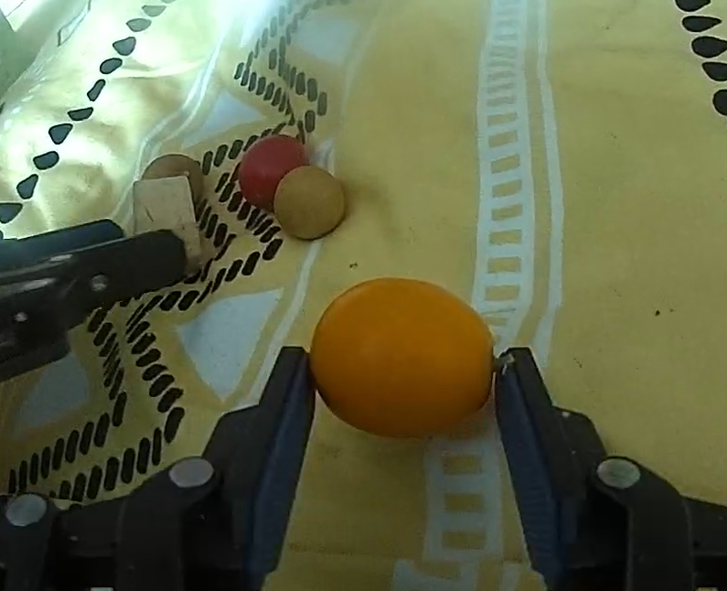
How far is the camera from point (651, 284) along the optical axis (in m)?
0.130

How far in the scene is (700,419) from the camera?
0.107 m

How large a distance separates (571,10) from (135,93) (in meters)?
0.221

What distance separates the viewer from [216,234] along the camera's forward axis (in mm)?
202

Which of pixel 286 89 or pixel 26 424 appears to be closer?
pixel 26 424

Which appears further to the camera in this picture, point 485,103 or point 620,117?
point 485,103

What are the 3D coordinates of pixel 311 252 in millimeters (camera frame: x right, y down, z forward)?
(-17, -14, 183)

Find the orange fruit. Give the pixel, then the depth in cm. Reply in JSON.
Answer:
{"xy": [400, 354], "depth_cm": 10.1}

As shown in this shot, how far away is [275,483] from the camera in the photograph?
0.084m

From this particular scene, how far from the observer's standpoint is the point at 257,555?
0.070 meters

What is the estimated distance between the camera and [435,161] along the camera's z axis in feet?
0.594

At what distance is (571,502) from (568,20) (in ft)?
0.678

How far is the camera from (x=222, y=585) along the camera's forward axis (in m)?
0.067

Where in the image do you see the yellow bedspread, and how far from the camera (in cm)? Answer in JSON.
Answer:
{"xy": [725, 218], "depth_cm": 12.8}

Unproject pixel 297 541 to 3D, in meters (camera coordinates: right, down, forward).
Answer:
(-0.016, 0.059, 0.126)

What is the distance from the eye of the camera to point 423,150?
0.185 m

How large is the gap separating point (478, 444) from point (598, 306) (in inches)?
1.81

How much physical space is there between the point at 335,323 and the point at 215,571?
55 millimetres

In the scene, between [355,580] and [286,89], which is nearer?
[355,580]
